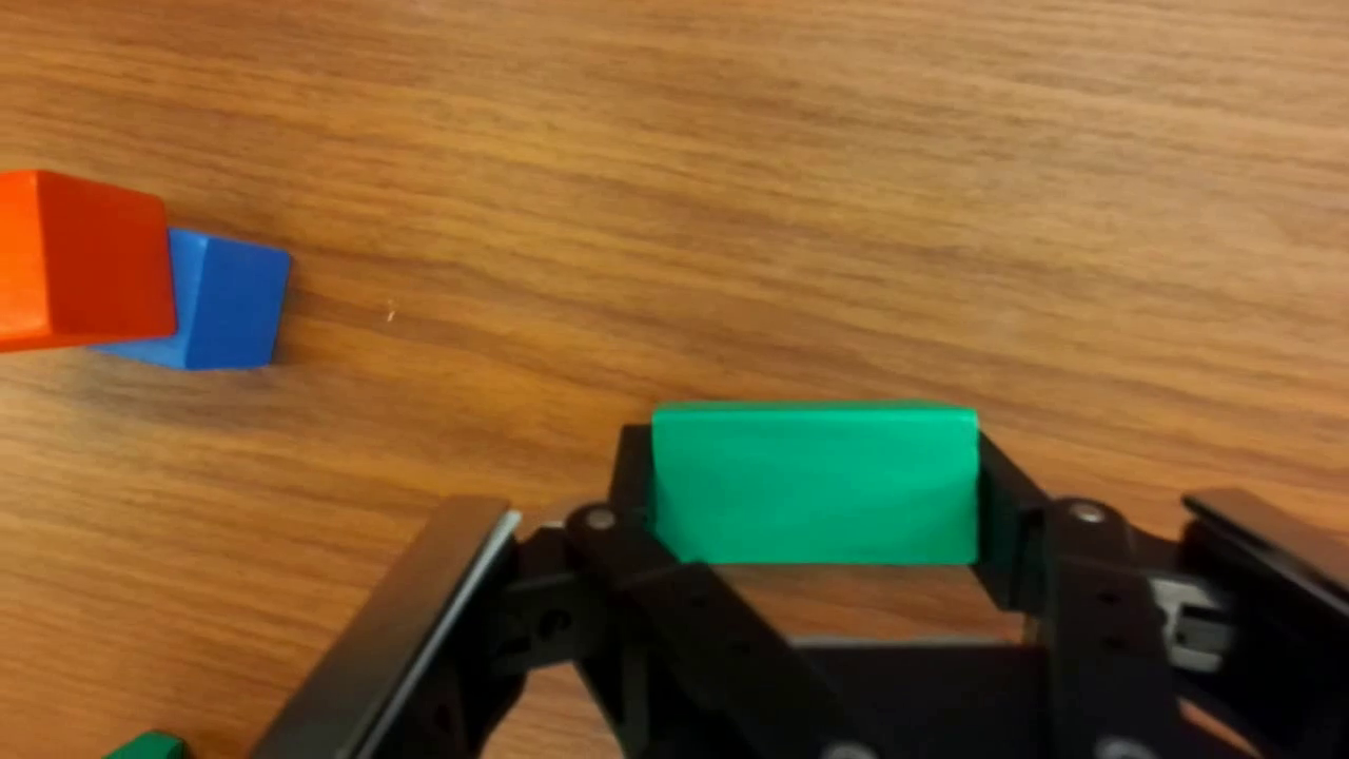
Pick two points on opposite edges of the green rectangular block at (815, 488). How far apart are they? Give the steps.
Real size ≈ 3.2 cm
Edge pixels: (815, 564), (816, 401)
Size in pixels = √((816 - 815)² + (564 - 401)²) = 163 px
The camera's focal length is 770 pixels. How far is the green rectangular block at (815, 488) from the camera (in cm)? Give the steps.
Depth = focal length · real size / size in pixels = 770 · 3.2 / 163 = 15.1 cm
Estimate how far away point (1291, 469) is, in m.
0.17
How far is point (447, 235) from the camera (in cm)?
18.9
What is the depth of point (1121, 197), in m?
0.17
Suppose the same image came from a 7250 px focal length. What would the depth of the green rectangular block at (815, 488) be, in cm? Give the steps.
Depth = focal length · real size / size in pixels = 7250 · 3.2 / 163 = 142.3 cm
